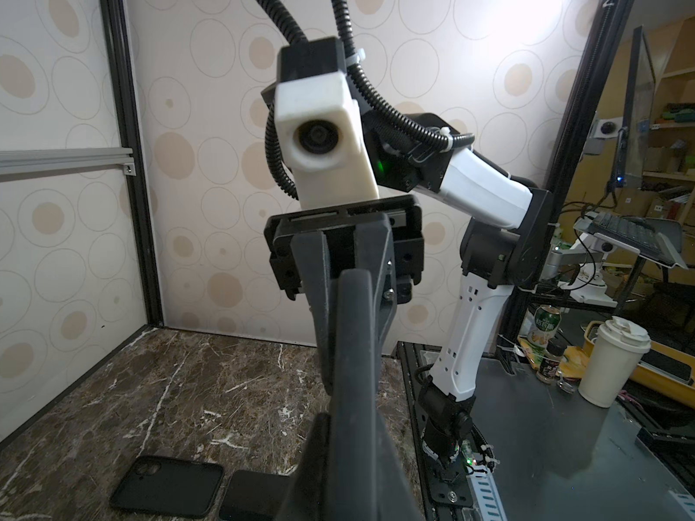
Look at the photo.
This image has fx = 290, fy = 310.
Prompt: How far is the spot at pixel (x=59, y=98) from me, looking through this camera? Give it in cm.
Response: 54.9 cm

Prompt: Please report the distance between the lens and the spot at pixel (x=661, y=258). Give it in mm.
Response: 570 mm

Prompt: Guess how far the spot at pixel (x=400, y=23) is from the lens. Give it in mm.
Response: 610 mm

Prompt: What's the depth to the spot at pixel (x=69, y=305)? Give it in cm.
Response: 61.8 cm

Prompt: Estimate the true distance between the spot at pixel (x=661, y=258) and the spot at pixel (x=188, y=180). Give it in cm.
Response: 105.0 cm

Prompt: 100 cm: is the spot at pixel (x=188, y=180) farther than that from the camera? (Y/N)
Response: N

